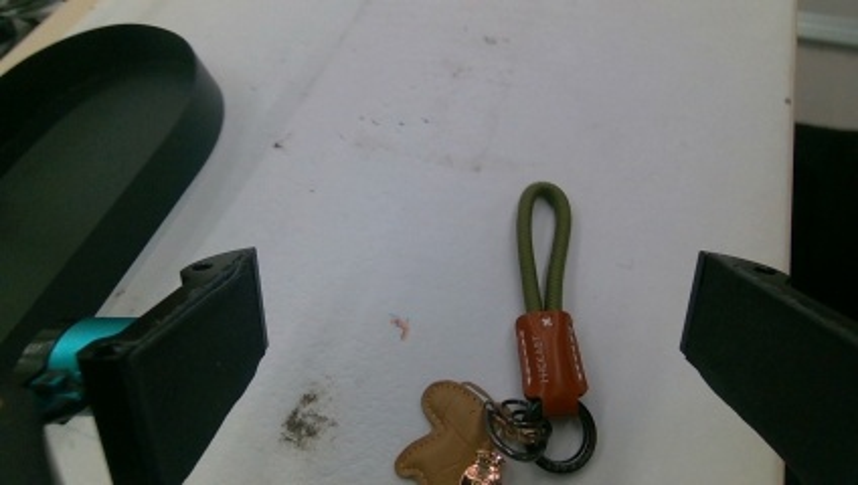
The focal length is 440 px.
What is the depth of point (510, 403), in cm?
17.0
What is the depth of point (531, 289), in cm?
18.8
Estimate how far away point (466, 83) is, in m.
0.262
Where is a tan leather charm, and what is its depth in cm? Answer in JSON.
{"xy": [549, 356], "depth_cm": 16.5}
